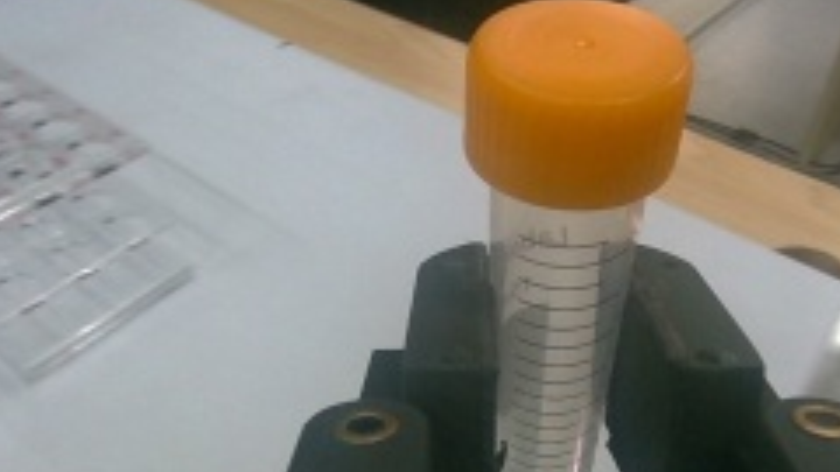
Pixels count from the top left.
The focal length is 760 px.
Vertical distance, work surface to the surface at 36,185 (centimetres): 7.1
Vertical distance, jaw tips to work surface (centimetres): 15.6
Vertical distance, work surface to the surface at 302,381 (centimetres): 0.0
